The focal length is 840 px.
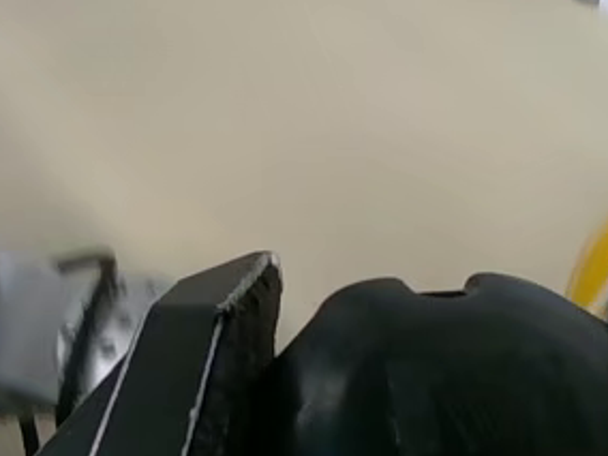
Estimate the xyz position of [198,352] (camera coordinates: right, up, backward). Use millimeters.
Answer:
(-9, -11, -72)

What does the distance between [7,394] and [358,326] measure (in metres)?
0.261

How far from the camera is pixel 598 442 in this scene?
0.069 m

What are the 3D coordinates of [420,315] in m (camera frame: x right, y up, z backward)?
(0.011, -0.008, -0.079)

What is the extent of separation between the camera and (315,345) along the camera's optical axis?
0.263 feet

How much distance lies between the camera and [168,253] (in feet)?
1.532

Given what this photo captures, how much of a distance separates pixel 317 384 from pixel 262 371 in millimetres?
12

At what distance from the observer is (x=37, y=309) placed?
0.310 m

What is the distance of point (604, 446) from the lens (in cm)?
6.9

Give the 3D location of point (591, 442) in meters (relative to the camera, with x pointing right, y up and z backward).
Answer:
(0.024, -0.018, -0.069)

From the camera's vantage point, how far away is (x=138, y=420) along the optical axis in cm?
6.6

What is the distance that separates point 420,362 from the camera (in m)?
0.073

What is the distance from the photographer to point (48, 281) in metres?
0.316

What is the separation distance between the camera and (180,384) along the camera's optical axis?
0.226 feet
